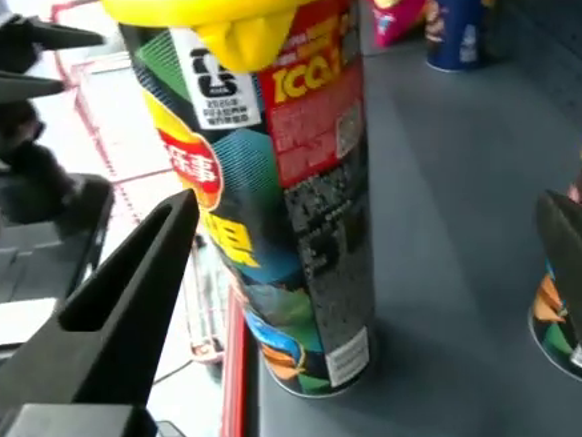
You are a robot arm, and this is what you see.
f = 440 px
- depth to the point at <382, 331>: 26.2 cm
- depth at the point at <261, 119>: 12.0 cm
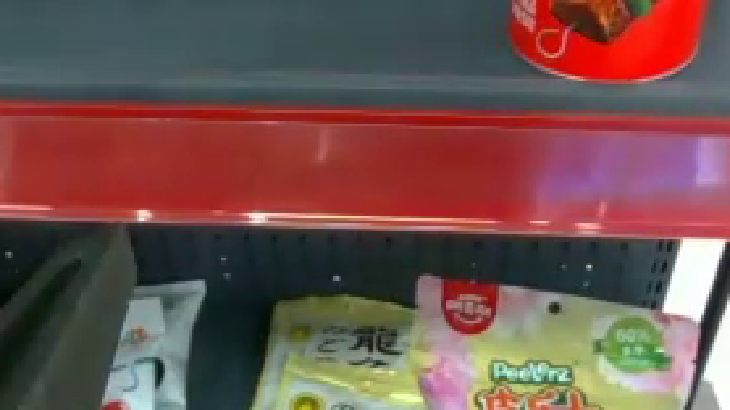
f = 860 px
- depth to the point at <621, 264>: 74.0 cm
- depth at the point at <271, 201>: 28.9 cm
